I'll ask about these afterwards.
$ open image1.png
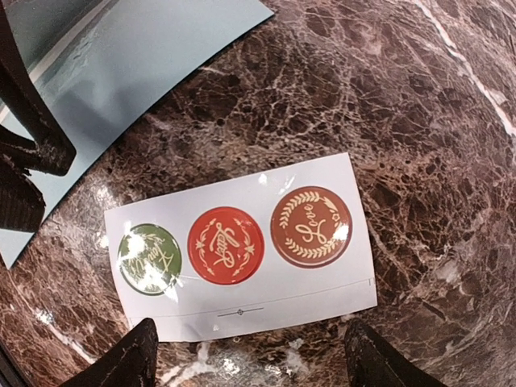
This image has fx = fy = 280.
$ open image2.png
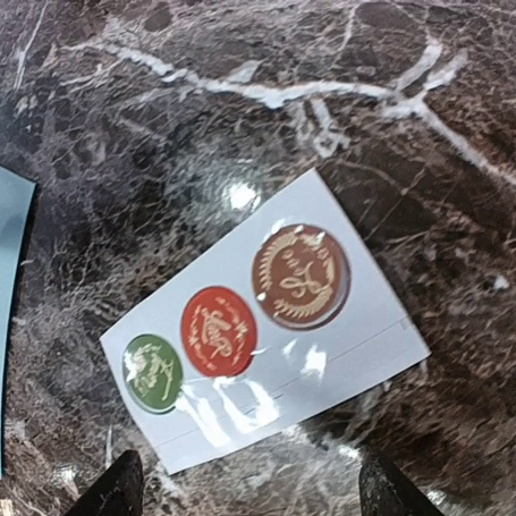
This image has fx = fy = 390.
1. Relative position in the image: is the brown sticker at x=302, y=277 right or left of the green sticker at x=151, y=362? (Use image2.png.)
Right.
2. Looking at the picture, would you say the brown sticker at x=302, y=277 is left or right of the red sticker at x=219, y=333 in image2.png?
Right.
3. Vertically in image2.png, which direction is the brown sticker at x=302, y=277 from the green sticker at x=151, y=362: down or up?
Up.
